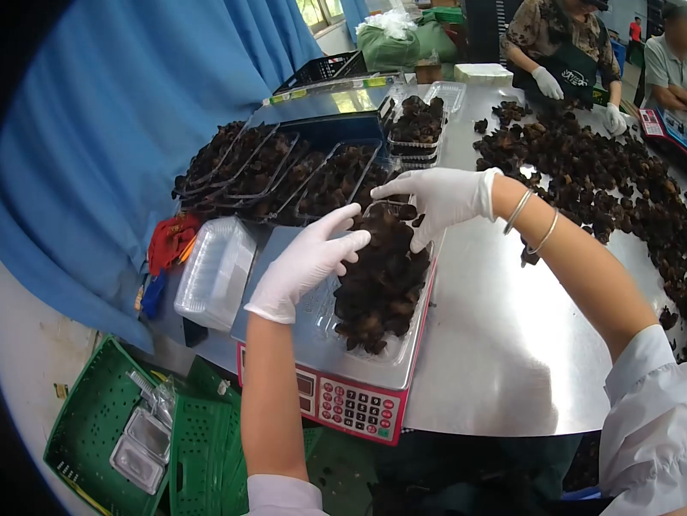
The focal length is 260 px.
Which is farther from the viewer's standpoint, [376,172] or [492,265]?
[376,172]

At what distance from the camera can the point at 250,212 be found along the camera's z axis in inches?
26.99

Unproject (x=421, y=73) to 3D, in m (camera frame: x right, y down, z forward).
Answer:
(0.590, -1.565, 1.753)

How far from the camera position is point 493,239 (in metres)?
0.442

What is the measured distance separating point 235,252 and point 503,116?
83.1 centimetres

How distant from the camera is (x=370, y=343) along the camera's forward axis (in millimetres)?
308

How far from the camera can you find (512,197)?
0.204 m

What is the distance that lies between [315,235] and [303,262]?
0.040 metres

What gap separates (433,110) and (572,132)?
17.20 inches

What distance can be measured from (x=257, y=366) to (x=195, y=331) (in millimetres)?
459

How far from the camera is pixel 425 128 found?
55.8 cm

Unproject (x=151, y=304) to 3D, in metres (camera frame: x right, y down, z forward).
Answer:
(-0.649, 0.145, 0.695)

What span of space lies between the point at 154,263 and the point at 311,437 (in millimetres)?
993

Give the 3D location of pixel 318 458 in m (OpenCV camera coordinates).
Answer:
(-0.169, 0.997, 1.045)

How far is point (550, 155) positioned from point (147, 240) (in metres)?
1.314

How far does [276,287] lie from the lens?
0.764 feet

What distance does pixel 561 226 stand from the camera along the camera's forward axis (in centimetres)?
17.8

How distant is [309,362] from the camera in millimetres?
359

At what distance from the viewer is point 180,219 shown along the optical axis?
79.8 cm
